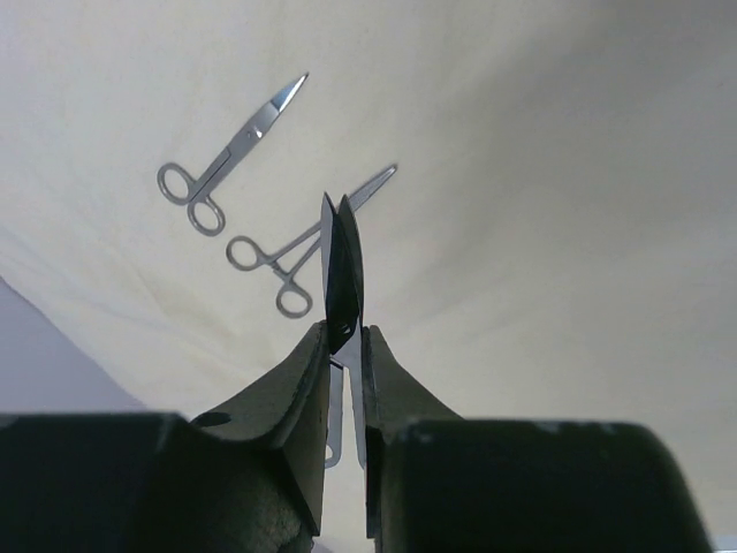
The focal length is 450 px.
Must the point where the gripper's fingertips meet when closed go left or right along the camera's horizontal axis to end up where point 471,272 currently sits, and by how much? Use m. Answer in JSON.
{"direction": "right", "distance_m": 0.062}

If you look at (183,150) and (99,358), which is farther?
(99,358)

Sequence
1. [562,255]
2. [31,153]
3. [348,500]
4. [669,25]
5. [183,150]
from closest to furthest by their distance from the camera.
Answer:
[669,25], [562,255], [183,150], [31,153], [348,500]

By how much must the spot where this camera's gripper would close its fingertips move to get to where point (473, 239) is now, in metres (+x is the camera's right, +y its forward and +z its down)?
(0.061, 0.085, -0.039)

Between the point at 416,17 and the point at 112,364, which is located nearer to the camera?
the point at 416,17

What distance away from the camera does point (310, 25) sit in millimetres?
204

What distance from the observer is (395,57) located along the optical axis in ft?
0.65

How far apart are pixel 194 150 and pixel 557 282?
0.719 feet

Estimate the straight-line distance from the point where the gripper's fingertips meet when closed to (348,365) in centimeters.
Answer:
1.1

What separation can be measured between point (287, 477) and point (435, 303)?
0.689 feet

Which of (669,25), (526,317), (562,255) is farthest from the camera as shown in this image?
(526,317)

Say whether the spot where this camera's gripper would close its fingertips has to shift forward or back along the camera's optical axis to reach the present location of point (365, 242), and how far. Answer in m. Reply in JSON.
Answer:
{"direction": "forward", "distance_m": 0.112}

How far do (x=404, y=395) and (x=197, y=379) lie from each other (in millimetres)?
371

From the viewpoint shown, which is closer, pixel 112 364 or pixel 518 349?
pixel 518 349

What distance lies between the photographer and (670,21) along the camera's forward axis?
0.519 feet

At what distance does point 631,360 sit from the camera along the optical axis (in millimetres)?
240

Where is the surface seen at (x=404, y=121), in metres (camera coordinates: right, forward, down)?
(0.018, 0.214, -0.076)

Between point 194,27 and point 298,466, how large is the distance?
0.757ft

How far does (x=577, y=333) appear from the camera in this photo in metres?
0.24

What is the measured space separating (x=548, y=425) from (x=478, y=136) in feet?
0.63

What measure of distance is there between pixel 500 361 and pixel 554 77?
16.0cm

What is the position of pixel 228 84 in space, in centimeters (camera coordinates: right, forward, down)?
(-7.2, 23.6, -10.3)

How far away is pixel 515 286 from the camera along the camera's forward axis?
0.791 ft

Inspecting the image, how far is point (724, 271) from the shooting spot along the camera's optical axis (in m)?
0.20

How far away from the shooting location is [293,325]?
1.064 feet

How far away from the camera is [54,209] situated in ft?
1.15

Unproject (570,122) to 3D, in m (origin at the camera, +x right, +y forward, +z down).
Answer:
(0.086, 0.188, -0.066)
